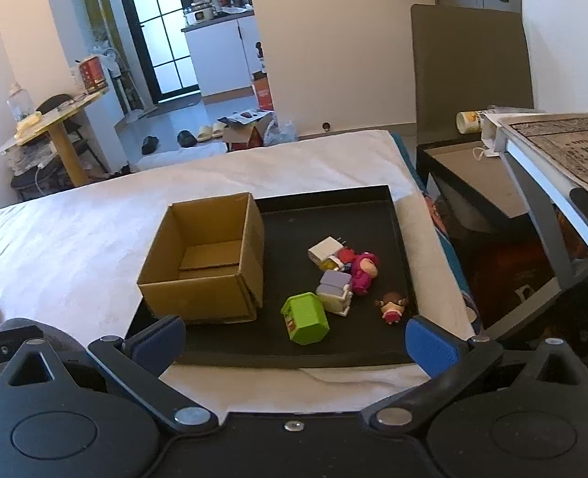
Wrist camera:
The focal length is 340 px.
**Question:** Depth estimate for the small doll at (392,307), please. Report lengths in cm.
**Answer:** About 42.4 centimetres.

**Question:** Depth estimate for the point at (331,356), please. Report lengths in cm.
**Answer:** About 38.7 centimetres.

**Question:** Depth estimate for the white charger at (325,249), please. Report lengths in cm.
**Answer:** About 53.5 centimetres.

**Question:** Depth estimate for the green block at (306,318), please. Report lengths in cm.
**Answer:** About 40.9 centimetres.

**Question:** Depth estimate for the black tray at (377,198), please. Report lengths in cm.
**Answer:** About 62.9 centimetres.

